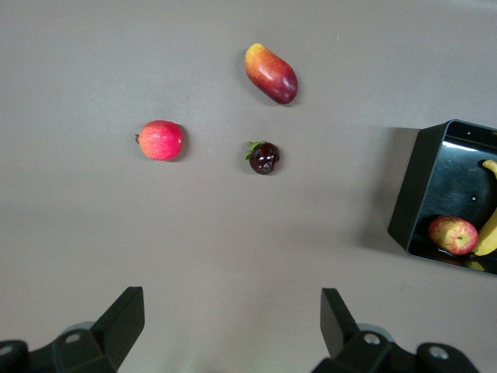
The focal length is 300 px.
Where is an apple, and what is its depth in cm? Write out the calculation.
Location: (453, 233)
Edge pixels: (446, 250), (459, 217)
Size in the image = √((459 − 446)² + (250 − 217)²) = 35 px
Physical size ≈ 6.5 cm
Distance = focal length × physical size ÷ size in the image = 300 × 6.5 ÷ 35 = 55.7 cm
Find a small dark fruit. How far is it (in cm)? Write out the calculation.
Location: (262, 155)
Edge pixels: (245, 158), (279, 158)
Size in the image = 279 − 245 = 34 px
Physical size ≈ 6.4 cm
Distance = focal length × physical size ÷ size in the image = 300 × 6.4 ÷ 34 = 56.5 cm
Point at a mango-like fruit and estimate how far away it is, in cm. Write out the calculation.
Location: (268, 71)
Edge pixels: (245, 53), (296, 94)
Size in the image = √((296 − 245)² + (94 − 53)²) = 65 px
Physical size ≈ 11.7 cm
Distance = focal length × physical size ÷ size in the image = 300 × 11.7 ÷ 65 = 54.0 cm
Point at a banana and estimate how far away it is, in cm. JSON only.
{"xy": [484, 238], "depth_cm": 56.1}
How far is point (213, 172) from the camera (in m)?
0.61
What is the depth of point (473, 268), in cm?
52.0
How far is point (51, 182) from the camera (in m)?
0.62
